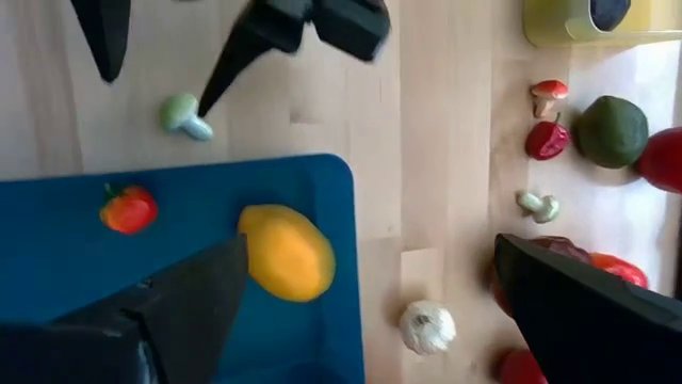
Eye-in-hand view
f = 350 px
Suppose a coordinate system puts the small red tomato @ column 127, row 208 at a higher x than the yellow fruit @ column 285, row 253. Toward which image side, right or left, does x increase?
left
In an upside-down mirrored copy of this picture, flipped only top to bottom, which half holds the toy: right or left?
left
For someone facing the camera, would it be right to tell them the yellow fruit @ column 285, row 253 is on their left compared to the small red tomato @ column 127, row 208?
yes
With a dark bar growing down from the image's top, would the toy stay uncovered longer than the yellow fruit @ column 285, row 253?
no
